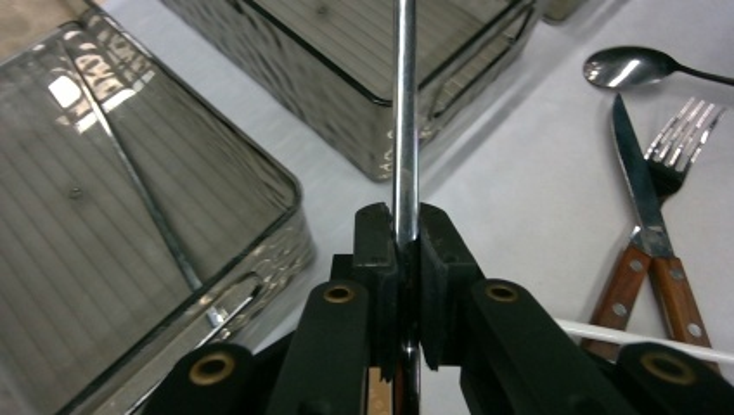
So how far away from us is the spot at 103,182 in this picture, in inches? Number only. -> 8.7
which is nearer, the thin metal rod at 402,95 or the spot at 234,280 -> thin metal rod at 402,95
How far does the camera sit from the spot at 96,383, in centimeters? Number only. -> 11.2
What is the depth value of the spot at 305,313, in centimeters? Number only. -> 6.6
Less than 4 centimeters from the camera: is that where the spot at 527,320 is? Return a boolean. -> False
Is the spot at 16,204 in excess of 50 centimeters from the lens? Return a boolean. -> False
